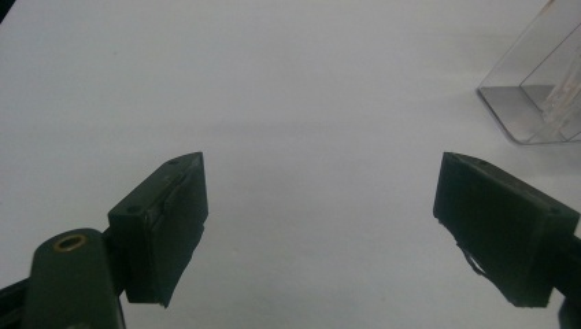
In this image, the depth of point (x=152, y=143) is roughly 17.3cm.
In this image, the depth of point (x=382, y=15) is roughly 28.4cm.
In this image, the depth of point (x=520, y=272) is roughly 6.9cm.
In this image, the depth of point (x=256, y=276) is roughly 13.9cm.
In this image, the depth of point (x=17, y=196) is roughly 14.6cm.
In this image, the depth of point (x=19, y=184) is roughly 15.0cm.
